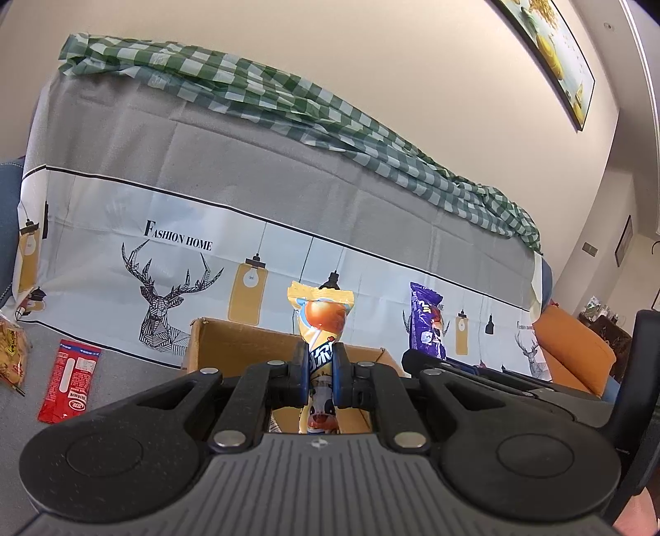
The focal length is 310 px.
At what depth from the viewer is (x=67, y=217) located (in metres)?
0.38

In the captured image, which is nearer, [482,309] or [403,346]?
[403,346]

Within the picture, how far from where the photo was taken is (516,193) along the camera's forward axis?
3.467 feet

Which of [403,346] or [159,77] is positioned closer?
[159,77]

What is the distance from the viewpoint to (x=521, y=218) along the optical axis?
960mm

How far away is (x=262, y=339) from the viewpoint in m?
0.36

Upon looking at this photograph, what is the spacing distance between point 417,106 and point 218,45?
0.56 metres

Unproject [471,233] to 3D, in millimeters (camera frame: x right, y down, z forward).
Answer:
(444, -126, 829)

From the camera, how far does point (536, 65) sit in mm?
829

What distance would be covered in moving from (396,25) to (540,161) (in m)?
0.90

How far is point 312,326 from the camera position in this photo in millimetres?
149

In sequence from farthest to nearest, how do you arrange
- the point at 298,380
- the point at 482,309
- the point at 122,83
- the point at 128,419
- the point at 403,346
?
the point at 482,309
the point at 403,346
the point at 122,83
the point at 298,380
the point at 128,419

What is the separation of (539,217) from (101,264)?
1641 millimetres

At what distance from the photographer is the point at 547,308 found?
1205 mm

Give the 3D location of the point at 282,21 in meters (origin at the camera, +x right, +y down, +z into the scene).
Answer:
(-0.093, -0.608, 0.541)

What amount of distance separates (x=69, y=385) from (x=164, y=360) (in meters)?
0.16

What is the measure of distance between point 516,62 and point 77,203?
4.688ft

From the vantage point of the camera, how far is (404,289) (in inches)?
28.36

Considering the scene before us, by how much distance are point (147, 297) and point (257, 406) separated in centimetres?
47.8

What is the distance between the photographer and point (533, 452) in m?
0.05

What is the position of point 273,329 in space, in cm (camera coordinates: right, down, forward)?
(-9.1, 10.1, 56.9)

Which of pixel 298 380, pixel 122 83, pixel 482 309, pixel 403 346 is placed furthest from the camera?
pixel 482 309
